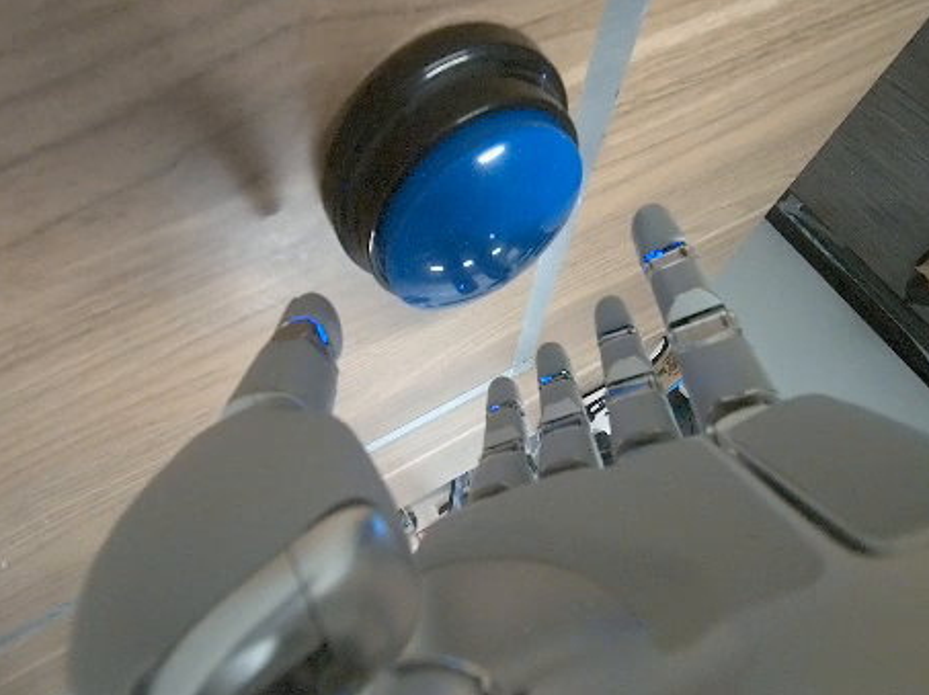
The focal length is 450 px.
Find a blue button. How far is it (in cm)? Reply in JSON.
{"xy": [458, 160], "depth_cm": 12.3}
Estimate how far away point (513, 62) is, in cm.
12.8
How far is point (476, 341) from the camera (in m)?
0.296
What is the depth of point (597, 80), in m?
0.165
